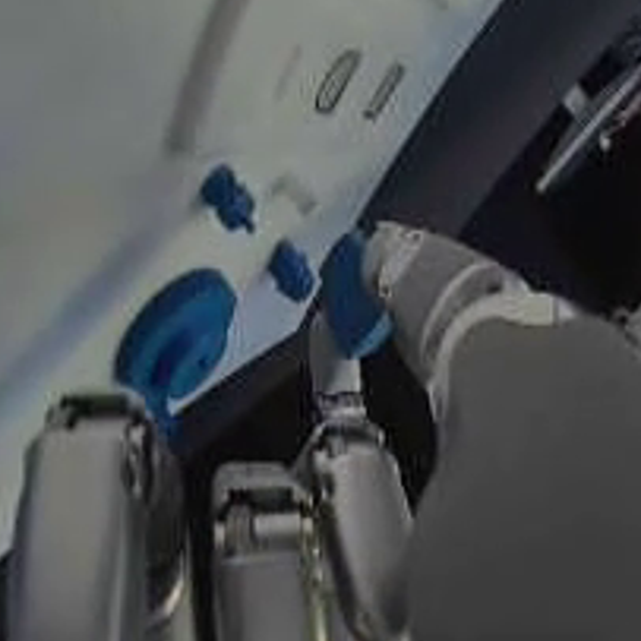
By my estimate, the spot at pixel [535, 36] is 27.3 cm from the camera.
The spot at pixel [282, 317] lies at roughly 31.8 cm from the camera.
Relative to the camera, the spot at pixel [405, 112] sits at a depth of 22.9 cm.
The camera sees the spot at pixel [475, 29] at a depth of 21.0 cm.
In the real scene, the spot at pixel [184, 232] and the spot at pixel [282, 317] are separated by 15.9 cm, point to point.
The vector from the spot at pixel [399, 83] to the spot at pixel [535, 36] has a length of 16.6 cm.
A string stretched from the spot at pixel [326, 80] to the spot at pixel [475, 29] would measure 11.5 cm.
